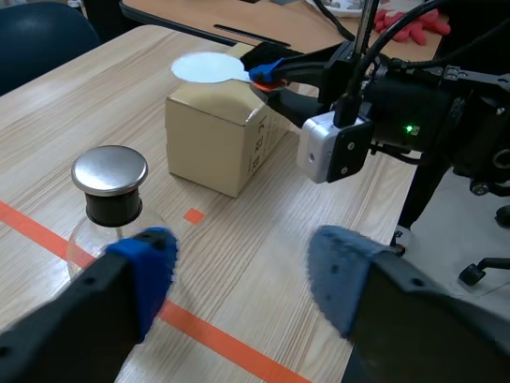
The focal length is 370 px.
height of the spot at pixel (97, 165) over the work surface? 15.3 cm
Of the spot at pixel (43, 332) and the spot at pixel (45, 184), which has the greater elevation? the spot at pixel (43, 332)
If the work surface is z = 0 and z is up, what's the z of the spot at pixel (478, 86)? 19.5 cm
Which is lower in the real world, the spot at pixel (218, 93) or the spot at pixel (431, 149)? the spot at pixel (218, 93)
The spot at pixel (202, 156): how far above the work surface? 4.2 cm
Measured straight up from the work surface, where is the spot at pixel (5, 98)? 0.0 cm
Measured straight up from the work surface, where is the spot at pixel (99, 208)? 13.1 cm
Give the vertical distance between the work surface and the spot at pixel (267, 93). 13.9 cm
